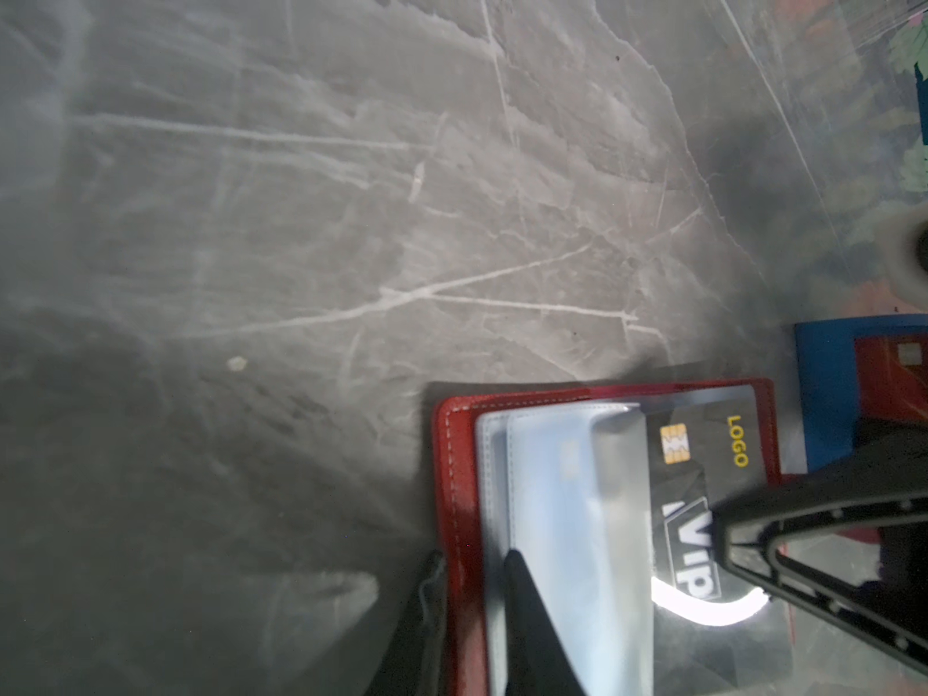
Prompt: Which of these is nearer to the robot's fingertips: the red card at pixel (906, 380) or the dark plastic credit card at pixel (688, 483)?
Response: The dark plastic credit card

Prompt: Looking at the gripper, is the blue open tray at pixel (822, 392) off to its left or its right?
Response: Right

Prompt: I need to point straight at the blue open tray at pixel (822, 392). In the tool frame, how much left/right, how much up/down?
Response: Right by 18.4cm, down by 2.7cm

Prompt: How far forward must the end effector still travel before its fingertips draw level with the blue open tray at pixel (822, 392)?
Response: 11.6cm

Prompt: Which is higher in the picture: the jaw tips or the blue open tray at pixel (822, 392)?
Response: The blue open tray at pixel (822, 392)

